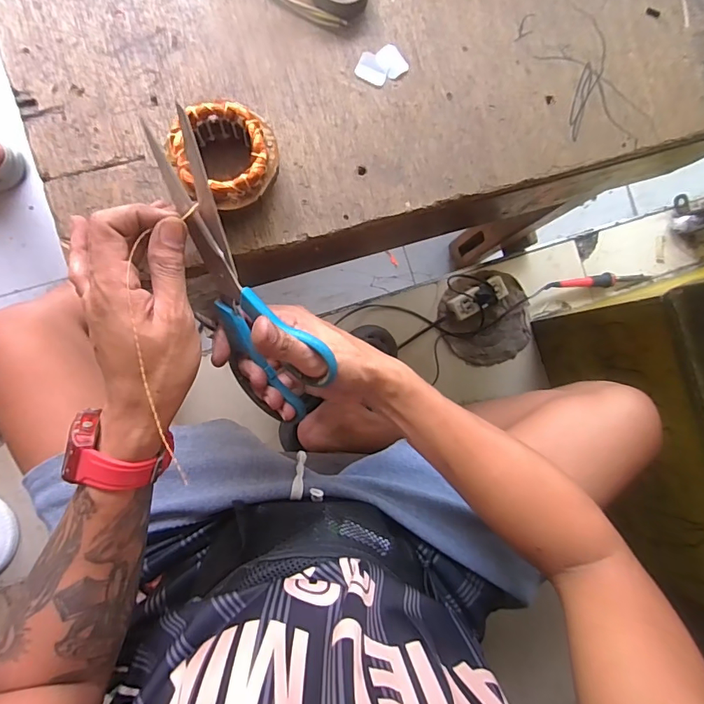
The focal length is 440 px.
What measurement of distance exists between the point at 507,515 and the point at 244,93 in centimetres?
39.0

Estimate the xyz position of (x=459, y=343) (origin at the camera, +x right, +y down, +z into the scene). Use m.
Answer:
(0.208, -0.017, 0.852)

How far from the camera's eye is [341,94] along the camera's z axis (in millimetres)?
349

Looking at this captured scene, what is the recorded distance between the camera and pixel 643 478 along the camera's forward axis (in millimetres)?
710

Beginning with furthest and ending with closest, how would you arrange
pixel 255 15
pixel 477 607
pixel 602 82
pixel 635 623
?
pixel 477 607, pixel 602 82, pixel 255 15, pixel 635 623

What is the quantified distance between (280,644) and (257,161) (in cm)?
32.2

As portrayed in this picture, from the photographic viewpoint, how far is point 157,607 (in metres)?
0.41

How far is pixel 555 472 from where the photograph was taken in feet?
1.16

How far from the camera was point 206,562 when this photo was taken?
42.9 cm

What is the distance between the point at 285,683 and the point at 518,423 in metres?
0.37

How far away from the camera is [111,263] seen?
0.860 ft

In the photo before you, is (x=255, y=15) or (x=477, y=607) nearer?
(x=255, y=15)

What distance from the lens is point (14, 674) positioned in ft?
0.94

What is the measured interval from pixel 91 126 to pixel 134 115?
32 millimetres

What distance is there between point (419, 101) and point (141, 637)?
1.713 ft

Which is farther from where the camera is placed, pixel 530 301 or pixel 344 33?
pixel 530 301

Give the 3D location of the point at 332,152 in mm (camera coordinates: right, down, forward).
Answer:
(-16, -157, 346)

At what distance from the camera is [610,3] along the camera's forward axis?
0.39m

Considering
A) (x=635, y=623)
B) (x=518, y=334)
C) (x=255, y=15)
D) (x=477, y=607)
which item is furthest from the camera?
(x=518, y=334)

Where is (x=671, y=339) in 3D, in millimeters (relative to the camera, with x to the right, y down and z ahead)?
(406, -16, 559)

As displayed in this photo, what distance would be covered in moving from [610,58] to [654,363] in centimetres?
40.2

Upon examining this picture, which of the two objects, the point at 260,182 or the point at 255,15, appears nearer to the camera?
the point at 260,182

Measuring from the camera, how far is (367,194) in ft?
1.14
